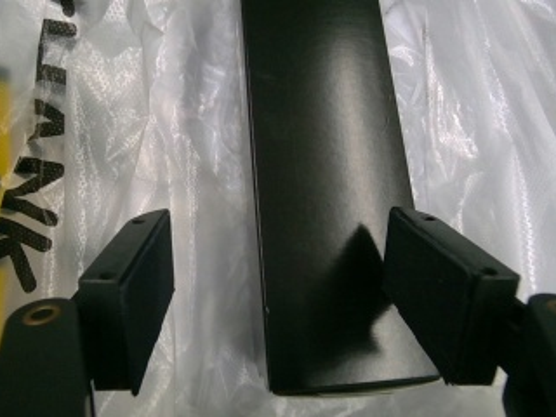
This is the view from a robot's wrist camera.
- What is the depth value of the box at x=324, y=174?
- Approximately 4.5 in
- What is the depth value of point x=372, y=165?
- Approximately 4.4 in
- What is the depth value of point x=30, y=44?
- Approximately 5.4 in
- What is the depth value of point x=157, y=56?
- Approximately 6.3 in
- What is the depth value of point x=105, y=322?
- Approximately 2.5 in
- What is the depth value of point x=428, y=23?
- Approximately 7.2 in
